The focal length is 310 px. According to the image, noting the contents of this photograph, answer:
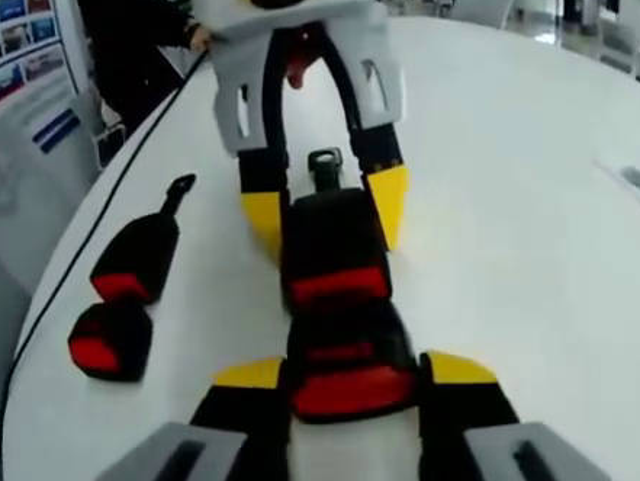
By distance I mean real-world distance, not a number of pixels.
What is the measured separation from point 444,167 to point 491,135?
8.2cm

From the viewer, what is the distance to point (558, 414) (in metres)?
0.087

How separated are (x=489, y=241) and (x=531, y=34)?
5.787 meters

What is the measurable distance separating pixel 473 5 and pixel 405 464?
1623 millimetres

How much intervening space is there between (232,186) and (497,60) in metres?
0.569

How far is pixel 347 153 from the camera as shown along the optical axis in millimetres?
265

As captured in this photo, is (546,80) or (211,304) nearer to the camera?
(211,304)

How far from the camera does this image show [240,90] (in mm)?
139

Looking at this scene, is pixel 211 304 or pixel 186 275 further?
pixel 186 275

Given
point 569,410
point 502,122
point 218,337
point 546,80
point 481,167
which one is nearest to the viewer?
point 569,410

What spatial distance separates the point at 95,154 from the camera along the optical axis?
1524mm

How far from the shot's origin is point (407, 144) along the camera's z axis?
0.850 feet

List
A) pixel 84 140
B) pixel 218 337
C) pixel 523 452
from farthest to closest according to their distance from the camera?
pixel 84 140 > pixel 218 337 > pixel 523 452

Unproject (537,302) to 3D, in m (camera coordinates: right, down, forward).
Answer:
(0.112, 0.034, 0.128)

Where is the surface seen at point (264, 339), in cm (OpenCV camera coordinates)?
(-2.9, 5.1, 15.0)

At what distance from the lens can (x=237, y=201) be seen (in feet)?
0.799

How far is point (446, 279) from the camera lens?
0.503 ft

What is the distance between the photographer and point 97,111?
1486 mm

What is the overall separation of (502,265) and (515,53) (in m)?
0.679

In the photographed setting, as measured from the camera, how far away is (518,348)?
0.116m

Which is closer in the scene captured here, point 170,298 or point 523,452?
point 523,452

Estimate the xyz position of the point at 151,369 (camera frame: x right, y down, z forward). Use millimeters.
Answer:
(-97, 74, 145)

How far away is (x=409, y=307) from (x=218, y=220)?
157mm
